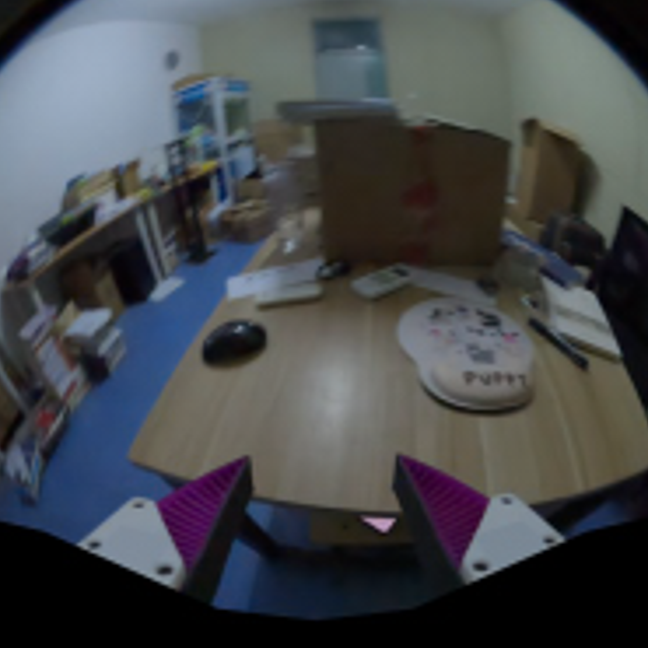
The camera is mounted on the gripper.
Prompt: Check whether the distance from the camera to point column 211, row 229 exceeds 2 meters.
Response: Yes.

Prompt: Check whether the distance from the camera to point column 208, row 187 exceeds 6 meters.
Response: No.

Prompt: Check whether the distance from the camera to point column 495, row 383 exceeds 0.64 meters.
Response: No.

